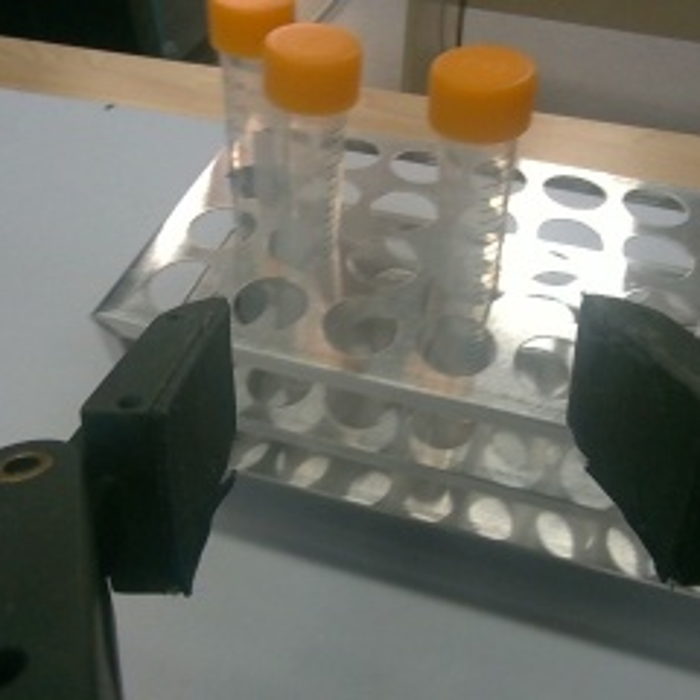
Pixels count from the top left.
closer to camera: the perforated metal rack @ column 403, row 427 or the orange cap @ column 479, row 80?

the orange cap

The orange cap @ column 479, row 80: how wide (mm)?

19mm

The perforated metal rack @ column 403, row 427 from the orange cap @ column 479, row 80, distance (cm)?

8.0cm

